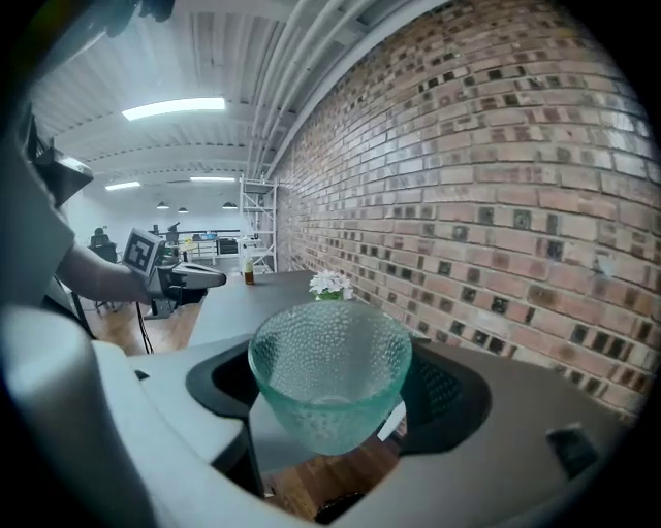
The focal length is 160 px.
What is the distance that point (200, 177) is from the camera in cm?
293.0

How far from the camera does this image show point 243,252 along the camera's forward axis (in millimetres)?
2802

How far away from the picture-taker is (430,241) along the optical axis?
481 millimetres

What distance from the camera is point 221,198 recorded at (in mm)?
3968

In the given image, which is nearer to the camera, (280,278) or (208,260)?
(280,278)

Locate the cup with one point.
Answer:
[331,387]

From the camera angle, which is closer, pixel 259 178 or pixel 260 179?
pixel 260 179

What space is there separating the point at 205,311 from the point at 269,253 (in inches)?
84.48

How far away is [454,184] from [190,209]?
565.1 cm

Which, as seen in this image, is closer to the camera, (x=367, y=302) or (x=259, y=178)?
(x=367, y=302)

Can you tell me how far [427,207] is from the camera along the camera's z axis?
476 millimetres

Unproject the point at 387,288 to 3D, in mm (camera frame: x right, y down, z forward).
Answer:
(251, 126, 659)

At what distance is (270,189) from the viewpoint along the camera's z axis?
8.642 feet

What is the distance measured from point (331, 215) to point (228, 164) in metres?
4.015

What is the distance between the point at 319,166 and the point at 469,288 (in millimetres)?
1225

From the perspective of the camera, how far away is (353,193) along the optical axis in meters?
0.809

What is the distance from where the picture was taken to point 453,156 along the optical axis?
1.189 feet

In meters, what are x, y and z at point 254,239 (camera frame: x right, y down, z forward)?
(-1.825, -0.479, 3.495)
